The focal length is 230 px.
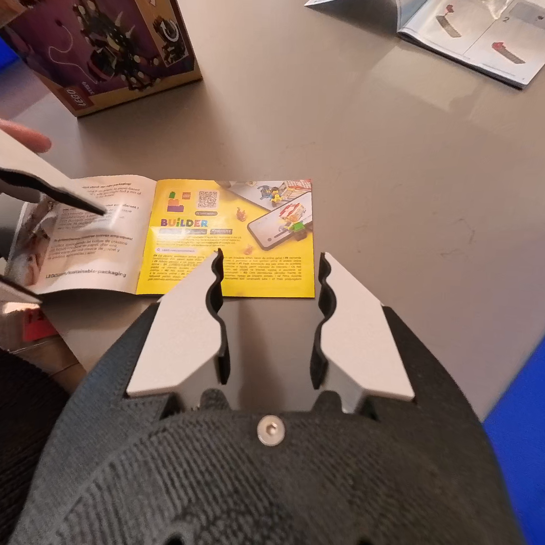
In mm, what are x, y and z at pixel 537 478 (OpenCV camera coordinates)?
(107, 83, 93)

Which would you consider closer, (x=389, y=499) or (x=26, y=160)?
(x=389, y=499)

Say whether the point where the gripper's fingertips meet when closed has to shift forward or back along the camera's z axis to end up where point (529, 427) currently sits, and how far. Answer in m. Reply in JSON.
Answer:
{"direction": "back", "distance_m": 0.042}

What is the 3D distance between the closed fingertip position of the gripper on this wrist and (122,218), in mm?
129

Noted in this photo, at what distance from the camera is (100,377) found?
0.210 ft

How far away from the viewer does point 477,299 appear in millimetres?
160

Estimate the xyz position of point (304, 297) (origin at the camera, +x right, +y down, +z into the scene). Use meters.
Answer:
(0.024, 0.019, 0.169)

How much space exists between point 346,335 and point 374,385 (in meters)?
0.02

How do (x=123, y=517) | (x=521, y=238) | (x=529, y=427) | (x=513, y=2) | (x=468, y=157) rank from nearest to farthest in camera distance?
(x=123, y=517), (x=529, y=427), (x=521, y=238), (x=468, y=157), (x=513, y=2)

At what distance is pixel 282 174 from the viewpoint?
20.2cm

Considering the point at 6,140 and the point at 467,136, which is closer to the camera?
the point at 6,140

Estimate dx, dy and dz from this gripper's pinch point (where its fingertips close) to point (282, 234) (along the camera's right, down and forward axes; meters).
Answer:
(0.008, -0.017, 0.033)

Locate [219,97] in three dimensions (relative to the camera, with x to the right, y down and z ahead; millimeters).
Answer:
(-54, -180, 235)

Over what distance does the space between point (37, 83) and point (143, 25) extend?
17.1 centimetres

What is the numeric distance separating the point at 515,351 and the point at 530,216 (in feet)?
0.34

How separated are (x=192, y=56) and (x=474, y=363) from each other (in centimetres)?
34.9

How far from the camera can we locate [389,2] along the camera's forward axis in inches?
10.22

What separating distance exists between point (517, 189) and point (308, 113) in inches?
7.35

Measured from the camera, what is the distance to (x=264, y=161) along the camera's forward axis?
208mm

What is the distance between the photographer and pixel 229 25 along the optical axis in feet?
0.88

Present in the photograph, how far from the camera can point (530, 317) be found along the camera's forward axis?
0.15m

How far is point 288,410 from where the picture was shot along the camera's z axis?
0.15 metres

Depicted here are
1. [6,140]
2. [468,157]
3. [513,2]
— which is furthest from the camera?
[513,2]

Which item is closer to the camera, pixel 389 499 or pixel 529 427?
pixel 389 499

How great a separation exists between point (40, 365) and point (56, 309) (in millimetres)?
81

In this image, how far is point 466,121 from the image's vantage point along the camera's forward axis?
20.5cm

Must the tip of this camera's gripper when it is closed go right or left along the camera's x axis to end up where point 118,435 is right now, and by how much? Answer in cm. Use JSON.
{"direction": "left", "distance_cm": 3.5}
